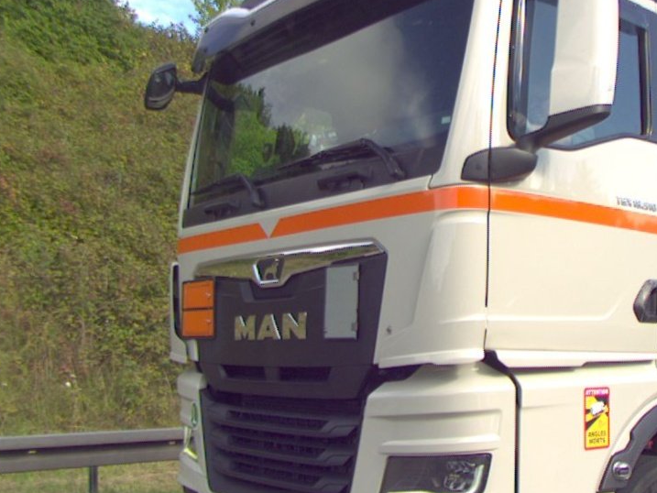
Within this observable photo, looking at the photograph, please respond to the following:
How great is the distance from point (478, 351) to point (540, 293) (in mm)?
389

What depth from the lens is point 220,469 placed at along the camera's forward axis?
4657 mm

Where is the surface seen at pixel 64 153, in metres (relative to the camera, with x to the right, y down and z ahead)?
(-5.02, -1.67, 18.09)

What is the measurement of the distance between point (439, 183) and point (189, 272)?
2078 mm

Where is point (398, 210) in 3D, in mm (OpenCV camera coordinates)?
(286, -137, 3704)

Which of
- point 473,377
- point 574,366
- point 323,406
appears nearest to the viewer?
point 473,377

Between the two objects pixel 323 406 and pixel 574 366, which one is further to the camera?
pixel 323 406

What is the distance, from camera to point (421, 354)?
11.5 feet

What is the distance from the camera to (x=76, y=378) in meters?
11.6

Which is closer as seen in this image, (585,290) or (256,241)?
(585,290)

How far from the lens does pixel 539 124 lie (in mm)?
3774

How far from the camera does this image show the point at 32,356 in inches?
496

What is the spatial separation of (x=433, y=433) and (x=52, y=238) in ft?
42.9

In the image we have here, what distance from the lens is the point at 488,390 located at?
3400mm

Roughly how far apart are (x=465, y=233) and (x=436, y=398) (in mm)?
619

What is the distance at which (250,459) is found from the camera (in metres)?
4.47

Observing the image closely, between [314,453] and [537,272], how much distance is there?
124 centimetres

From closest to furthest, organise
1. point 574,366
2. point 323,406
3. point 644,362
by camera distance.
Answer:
1. point 574,366
2. point 644,362
3. point 323,406

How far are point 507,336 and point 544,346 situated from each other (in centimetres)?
19

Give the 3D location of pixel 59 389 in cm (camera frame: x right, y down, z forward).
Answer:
(-360, 187, 1233)

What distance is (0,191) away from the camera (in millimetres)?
15526

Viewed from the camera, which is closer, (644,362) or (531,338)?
(531,338)

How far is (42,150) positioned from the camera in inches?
669
